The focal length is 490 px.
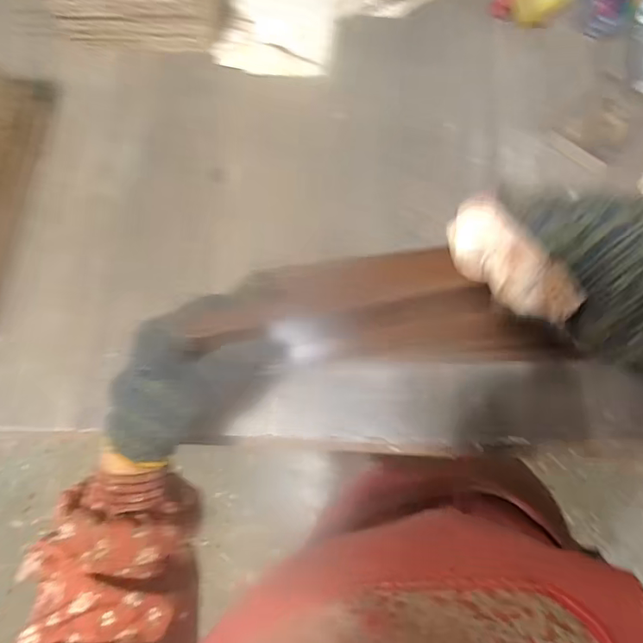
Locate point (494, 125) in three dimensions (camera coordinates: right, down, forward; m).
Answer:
(0.186, -0.211, 0.488)

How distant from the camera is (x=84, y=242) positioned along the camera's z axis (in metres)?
0.516

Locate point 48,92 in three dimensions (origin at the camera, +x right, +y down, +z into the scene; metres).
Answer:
(-0.287, -0.247, 0.542)

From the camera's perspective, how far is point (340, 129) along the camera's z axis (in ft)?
1.698

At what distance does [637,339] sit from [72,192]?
1.707 ft

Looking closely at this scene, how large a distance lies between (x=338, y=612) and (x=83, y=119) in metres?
0.511

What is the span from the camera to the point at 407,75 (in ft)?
1.662

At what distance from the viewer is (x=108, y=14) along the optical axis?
51.1 centimetres

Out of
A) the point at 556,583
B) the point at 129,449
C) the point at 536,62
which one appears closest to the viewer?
the point at 556,583

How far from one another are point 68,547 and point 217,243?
0.923ft

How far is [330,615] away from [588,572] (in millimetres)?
144

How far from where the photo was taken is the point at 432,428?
450mm

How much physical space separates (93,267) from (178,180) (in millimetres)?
119

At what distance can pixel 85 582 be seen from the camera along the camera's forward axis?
35.3cm

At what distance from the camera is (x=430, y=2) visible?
0.523 metres

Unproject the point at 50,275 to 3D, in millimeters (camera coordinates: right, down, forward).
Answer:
(-261, -49, 517)

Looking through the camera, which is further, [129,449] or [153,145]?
[153,145]

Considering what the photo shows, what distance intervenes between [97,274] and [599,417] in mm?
493

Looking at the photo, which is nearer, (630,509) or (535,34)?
(535,34)

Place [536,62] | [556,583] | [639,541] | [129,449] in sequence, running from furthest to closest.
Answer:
[639,541] → [536,62] → [129,449] → [556,583]

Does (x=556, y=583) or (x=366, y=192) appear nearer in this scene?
(x=556, y=583)

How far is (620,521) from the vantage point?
4.013 feet

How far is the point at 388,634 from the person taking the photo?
0.782 feet
